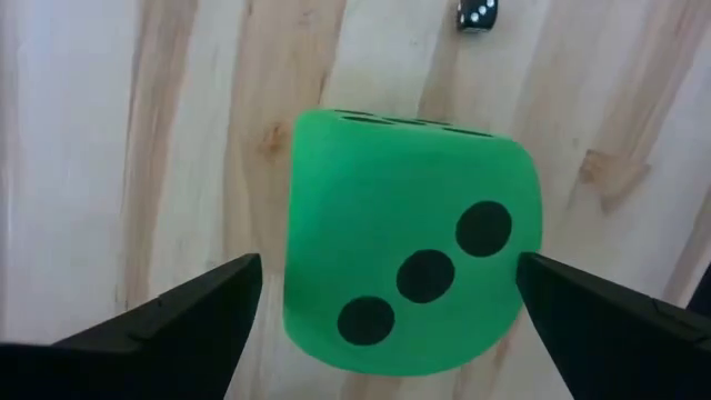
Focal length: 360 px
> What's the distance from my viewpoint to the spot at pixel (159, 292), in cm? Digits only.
19.0
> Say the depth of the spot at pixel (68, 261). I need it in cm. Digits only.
18.2
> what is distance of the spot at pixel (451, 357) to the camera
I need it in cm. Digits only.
11.5
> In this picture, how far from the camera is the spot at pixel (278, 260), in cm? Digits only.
18.9
